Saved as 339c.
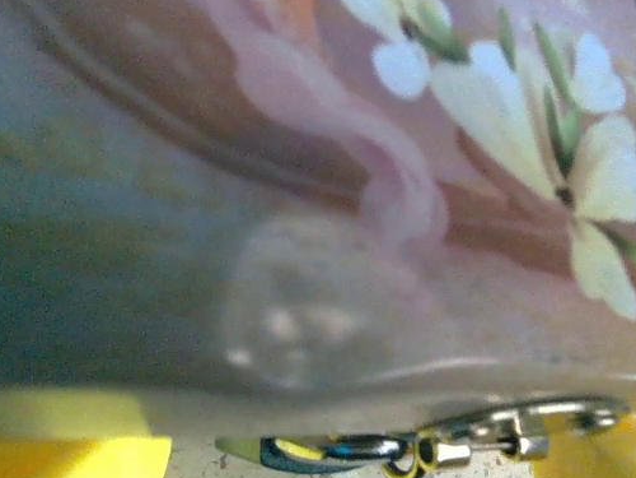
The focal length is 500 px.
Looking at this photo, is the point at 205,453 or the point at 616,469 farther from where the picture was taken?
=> the point at 205,453
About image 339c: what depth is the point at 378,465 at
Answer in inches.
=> about 4.6in
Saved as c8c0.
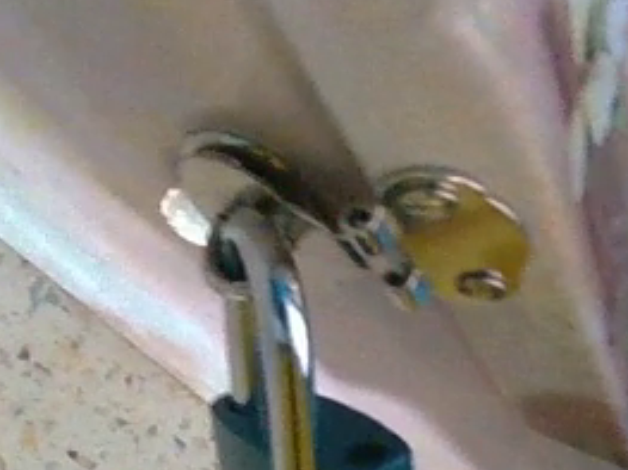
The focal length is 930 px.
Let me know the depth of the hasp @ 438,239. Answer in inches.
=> about 3.4in
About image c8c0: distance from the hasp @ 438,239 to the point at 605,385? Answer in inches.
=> about 1.5in
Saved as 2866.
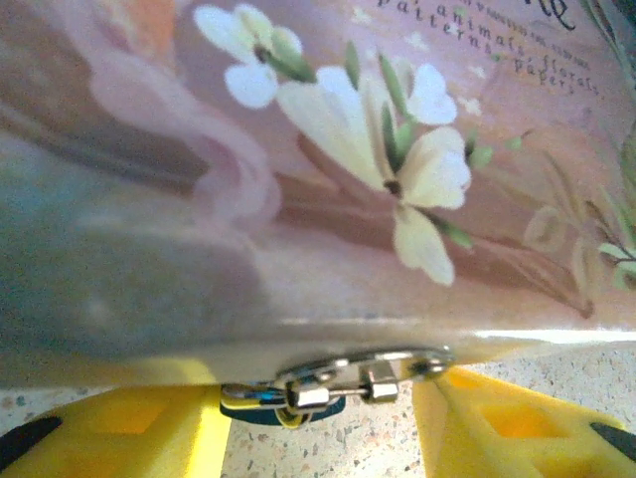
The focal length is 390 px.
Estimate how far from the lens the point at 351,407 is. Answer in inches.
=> about 4.9in
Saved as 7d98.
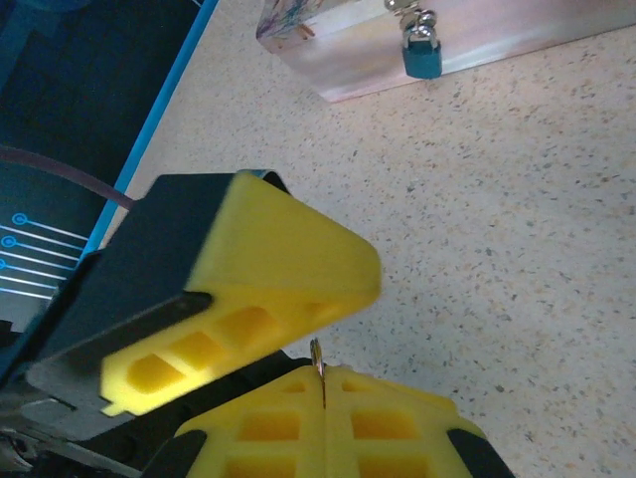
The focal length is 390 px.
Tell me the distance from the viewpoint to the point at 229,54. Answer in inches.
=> about 20.0in
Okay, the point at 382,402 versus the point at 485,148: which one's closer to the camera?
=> the point at 382,402
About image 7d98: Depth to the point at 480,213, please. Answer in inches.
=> about 9.2in
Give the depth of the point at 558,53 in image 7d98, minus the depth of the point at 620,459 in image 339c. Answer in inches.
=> 6.7in
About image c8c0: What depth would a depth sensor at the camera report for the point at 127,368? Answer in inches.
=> about 6.5in
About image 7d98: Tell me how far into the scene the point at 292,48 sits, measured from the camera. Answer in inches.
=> about 11.2in
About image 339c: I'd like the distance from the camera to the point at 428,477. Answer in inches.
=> about 4.8in
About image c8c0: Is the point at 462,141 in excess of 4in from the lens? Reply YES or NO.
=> NO
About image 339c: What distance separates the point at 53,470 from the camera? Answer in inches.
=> about 2.6in
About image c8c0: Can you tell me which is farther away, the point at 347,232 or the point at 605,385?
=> the point at 605,385
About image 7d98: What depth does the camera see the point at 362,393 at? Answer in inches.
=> about 3.0in
